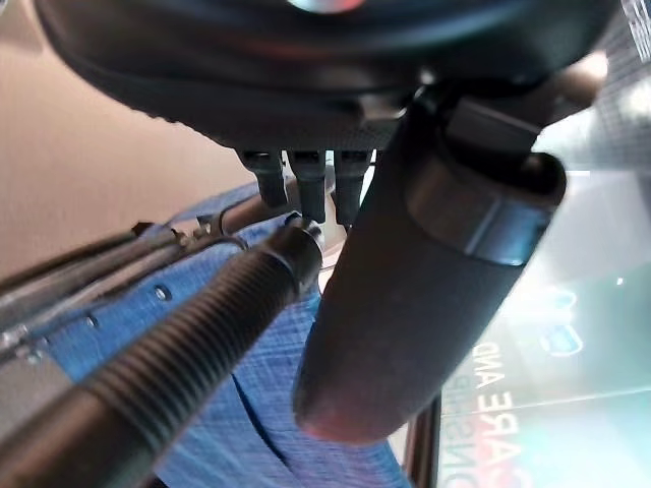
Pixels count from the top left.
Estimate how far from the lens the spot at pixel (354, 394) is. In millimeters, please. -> 74 mm
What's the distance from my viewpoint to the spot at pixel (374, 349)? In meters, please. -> 0.067 m
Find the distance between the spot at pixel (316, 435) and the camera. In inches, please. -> 3.4 in
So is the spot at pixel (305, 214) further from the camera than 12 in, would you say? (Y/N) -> N
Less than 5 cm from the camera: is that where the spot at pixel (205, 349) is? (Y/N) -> N
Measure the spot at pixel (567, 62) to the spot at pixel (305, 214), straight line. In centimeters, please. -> 11.6 cm
